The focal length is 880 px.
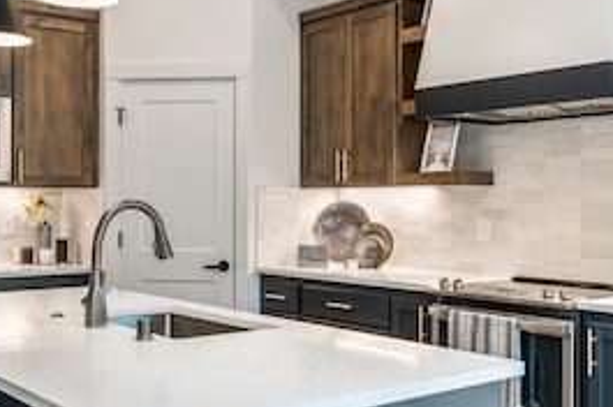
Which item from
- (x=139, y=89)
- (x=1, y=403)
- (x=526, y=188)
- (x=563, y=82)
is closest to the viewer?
(x=1, y=403)

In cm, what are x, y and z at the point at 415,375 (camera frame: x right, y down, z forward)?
(24, 39, 198)

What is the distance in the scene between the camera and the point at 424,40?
4.46 meters

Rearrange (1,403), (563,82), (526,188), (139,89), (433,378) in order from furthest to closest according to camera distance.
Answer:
(139,89) > (526,188) > (563,82) > (1,403) > (433,378)

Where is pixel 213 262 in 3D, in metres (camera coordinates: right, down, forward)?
(-0.55, 0.35, 5.23)

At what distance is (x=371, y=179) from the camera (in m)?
4.87

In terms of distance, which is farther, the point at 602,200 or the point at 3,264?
the point at 3,264

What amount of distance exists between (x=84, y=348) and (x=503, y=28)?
2410mm

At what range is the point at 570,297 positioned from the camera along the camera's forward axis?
11.9ft

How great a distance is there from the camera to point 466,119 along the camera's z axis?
4.44 meters

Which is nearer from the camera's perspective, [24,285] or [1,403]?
[1,403]

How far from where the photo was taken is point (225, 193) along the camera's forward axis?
5.22 m

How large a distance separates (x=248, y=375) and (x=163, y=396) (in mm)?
257

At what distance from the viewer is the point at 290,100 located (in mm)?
5362

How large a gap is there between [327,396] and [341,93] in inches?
136

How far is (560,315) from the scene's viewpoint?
3512 millimetres

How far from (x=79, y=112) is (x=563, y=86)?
3.04m

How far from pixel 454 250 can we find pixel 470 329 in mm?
1100

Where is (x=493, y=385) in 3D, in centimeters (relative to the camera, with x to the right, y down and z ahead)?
(46, 45, 218)

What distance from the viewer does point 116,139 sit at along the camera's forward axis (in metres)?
5.36

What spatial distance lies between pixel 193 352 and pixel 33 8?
11.9ft

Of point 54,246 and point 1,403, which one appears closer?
point 1,403

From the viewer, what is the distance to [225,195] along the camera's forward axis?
5217 millimetres
